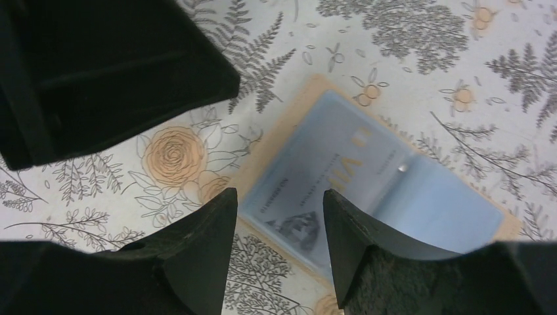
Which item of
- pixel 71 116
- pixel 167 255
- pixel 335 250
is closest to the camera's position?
pixel 167 255

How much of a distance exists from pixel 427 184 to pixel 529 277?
0.509 feet

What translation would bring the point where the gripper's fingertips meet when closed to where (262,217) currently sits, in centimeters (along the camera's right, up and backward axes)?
(-1.1, -1.6, -2.2)

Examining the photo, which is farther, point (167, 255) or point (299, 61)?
point (299, 61)

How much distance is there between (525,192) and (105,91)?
23.3 centimetres

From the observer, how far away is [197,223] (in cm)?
9.5

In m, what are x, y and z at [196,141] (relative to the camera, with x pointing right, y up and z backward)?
(-0.055, 0.013, -0.183)

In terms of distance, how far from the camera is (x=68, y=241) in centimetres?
17.7

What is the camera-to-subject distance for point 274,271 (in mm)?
174

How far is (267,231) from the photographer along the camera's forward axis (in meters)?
0.173

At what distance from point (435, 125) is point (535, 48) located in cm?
8.8

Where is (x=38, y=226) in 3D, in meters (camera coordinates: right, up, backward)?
(-0.154, -0.041, -0.178)

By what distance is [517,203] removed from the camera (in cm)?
17.7

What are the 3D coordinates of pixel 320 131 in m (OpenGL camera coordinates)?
(0.024, 0.018, -0.175)

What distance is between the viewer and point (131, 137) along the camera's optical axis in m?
0.099

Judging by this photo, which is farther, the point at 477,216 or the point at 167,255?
the point at 477,216

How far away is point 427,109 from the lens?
0.185 m

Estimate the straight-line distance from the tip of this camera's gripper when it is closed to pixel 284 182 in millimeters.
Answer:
24

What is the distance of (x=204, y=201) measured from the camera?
17.9cm

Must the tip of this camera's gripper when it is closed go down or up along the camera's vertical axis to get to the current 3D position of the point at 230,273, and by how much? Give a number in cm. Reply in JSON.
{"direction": "down", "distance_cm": 5.1}

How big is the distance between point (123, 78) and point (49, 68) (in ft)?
0.065

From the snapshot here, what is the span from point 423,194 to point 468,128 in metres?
0.056

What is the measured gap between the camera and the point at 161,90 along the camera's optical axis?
0.104 metres

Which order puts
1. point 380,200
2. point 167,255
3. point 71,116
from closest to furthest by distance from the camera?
point 167,255 < point 71,116 < point 380,200

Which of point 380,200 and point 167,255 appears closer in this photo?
point 167,255

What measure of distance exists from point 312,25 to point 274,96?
5.7 centimetres

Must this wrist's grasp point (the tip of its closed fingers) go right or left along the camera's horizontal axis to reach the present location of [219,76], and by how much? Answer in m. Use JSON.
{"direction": "left", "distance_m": 0.025}
